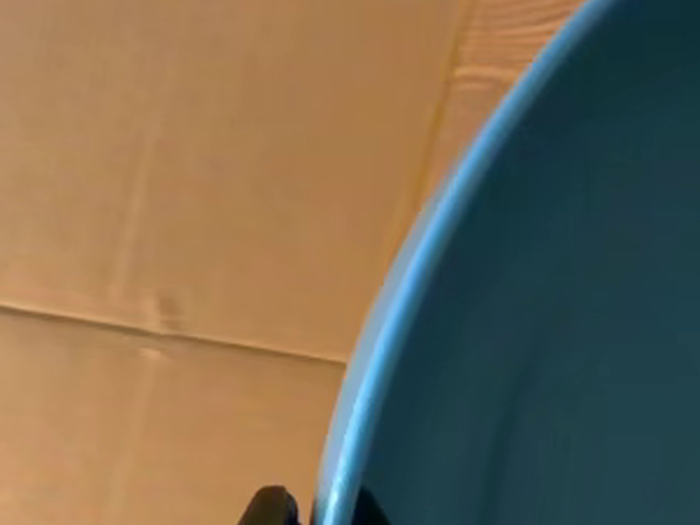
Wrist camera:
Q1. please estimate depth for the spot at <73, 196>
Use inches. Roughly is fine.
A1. 20 inches

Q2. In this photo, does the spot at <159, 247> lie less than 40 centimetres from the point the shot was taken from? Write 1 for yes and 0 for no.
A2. 0

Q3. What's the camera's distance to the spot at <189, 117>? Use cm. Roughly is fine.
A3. 54 centimetres

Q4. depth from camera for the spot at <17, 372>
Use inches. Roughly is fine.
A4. 21 inches

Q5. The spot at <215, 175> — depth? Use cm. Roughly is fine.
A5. 56 centimetres

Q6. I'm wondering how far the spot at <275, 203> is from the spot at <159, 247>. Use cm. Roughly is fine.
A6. 9 centimetres

